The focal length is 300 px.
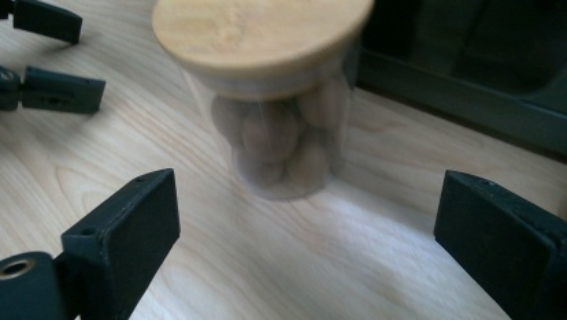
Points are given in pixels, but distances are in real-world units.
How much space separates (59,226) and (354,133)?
16.5cm

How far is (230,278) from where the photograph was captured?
0.133 metres

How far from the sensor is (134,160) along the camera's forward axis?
0.172 metres

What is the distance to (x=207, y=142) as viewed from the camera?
174 mm

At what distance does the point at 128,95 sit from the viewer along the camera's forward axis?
0.201 meters

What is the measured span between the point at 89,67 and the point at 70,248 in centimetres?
21.2

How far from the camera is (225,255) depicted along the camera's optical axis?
5.43 inches

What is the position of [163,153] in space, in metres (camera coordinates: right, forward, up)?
(-0.070, 0.172, 0.004)

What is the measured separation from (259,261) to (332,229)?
1.42 inches

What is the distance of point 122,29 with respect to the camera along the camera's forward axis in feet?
0.803

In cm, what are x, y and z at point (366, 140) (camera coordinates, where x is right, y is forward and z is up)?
(4.4, 15.9, 1.1)

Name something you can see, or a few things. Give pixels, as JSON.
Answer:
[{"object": "jar", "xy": [281, 100]}]

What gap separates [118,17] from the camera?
25.6cm

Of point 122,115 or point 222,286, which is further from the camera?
point 122,115

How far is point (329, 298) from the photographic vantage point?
0.402 ft

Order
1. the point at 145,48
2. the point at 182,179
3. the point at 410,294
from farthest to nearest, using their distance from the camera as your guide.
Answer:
the point at 145,48 > the point at 182,179 > the point at 410,294

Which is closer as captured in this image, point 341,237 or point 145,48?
point 341,237
